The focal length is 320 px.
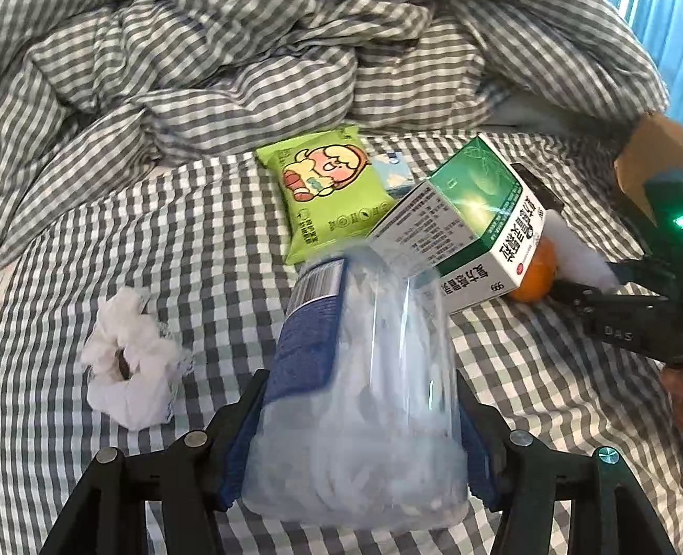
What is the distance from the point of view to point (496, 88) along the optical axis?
0.355m

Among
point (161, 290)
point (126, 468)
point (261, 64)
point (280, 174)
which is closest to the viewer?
point (126, 468)

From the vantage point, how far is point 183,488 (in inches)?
2.14

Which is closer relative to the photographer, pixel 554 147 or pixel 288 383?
pixel 288 383

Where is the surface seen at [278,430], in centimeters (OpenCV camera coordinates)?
(-1.6, 3.9, 7.4)

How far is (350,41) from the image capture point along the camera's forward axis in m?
0.283

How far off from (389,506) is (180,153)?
0.379m

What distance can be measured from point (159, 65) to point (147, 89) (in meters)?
0.033

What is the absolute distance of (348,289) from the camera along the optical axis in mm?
108

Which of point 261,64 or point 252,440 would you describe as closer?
point 252,440

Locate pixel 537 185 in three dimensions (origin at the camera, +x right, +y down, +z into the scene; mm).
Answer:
(206, -101, 288)

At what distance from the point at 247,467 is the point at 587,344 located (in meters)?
0.252

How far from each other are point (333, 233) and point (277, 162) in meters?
0.098

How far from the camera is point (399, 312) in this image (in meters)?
0.102

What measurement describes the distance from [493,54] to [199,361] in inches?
17.35

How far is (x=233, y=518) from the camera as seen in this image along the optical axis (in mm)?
130

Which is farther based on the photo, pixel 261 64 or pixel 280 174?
pixel 261 64

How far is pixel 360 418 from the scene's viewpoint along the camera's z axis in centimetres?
7.1

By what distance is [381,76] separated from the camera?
1.090 ft

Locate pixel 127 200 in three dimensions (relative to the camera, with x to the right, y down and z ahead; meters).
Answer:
(-0.228, -0.084, 0.284)

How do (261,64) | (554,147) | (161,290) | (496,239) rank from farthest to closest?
1. (554,147)
2. (261,64)
3. (161,290)
4. (496,239)

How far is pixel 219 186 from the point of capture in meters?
0.292

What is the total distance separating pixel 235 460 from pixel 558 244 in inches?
10.23
